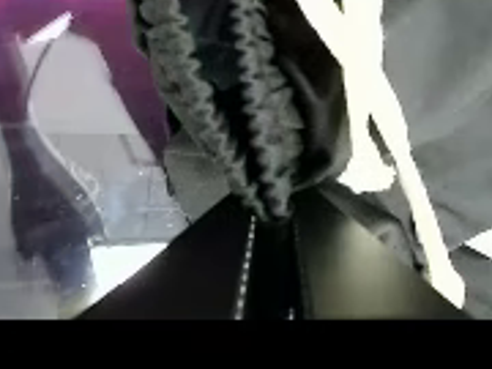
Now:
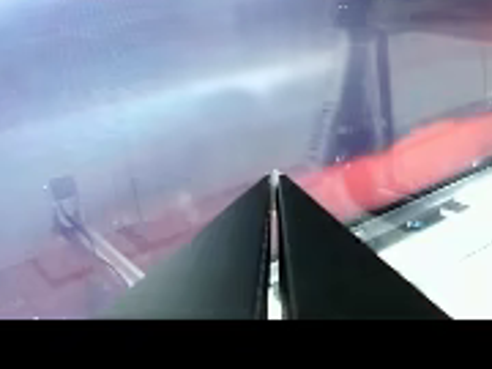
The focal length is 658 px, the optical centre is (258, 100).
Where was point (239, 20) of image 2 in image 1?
out of view
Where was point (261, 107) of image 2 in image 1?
out of view
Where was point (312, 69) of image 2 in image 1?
out of view
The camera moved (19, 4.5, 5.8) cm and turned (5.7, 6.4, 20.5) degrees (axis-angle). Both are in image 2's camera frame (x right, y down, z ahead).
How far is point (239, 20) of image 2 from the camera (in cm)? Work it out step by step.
Same point in image 1: out of view, so can't triangulate
Depth by eye: about 36.8 cm
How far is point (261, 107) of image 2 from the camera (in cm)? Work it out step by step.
Same point in image 1: out of view, so can't triangulate
Depth by eye: about 38.1 cm
